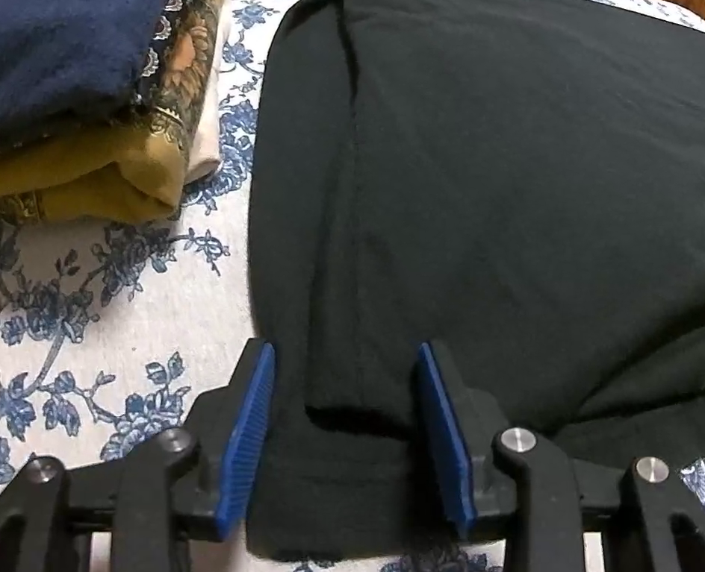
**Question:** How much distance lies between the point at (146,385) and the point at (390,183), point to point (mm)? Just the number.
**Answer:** 104

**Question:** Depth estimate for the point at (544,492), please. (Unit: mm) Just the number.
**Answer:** 65

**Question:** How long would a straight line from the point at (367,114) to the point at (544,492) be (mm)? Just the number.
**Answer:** 154

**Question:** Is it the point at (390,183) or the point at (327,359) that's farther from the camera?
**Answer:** point at (390,183)

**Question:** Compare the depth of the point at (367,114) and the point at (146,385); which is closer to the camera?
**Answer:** point at (146,385)

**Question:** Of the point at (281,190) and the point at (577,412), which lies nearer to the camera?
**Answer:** point at (577,412)

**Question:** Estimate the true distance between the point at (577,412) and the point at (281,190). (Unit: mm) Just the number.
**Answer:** 120

